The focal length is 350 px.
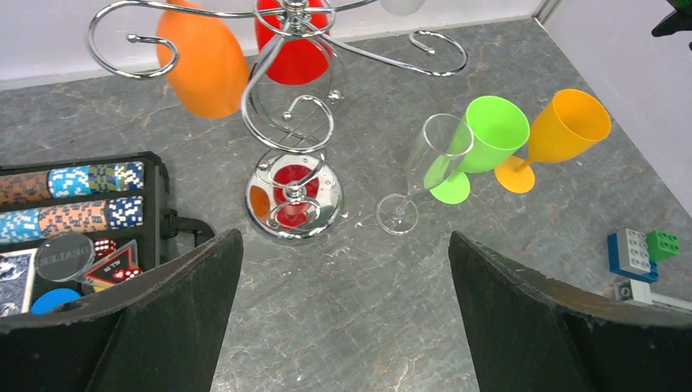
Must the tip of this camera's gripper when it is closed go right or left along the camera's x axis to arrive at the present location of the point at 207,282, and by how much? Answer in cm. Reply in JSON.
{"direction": "left", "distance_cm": 4.4}

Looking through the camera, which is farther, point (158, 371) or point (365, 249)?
point (365, 249)

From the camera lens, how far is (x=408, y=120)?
63.1 centimetres

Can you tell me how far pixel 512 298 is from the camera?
0.092m

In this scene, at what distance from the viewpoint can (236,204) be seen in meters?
0.518

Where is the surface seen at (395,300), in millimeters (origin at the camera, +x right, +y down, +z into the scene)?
(61, 144, 488)

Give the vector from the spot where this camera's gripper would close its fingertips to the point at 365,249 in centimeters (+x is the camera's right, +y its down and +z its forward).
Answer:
(2.2, 5.8, 36.5)

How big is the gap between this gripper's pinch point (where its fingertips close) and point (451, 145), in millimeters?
283

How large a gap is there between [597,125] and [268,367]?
0.537 metres

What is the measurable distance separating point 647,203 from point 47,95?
1.029 metres

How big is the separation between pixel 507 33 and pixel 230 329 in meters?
0.805

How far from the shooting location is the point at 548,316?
0.076 meters

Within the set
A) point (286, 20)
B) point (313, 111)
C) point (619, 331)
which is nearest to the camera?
point (619, 331)

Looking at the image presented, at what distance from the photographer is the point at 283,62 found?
377mm

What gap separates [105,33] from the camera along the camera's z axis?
0.558 metres

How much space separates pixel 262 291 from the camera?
0.470m

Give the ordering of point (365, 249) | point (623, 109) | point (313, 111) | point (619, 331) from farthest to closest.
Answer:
point (623, 109) → point (313, 111) → point (365, 249) → point (619, 331)

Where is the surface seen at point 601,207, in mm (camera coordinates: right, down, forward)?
(434, 18, 608)

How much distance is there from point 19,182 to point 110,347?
502 mm

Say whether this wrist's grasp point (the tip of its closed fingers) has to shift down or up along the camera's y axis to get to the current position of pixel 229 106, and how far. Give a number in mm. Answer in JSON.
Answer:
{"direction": "up", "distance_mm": 117}

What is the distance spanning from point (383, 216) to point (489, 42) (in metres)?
0.490

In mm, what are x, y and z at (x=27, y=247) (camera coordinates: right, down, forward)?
(-370, 58, 398)

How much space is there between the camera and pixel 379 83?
0.660 metres

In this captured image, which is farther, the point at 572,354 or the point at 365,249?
the point at 365,249

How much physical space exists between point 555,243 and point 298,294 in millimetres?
413

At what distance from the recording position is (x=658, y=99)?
66.6 cm

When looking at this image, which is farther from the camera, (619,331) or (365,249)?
(365,249)
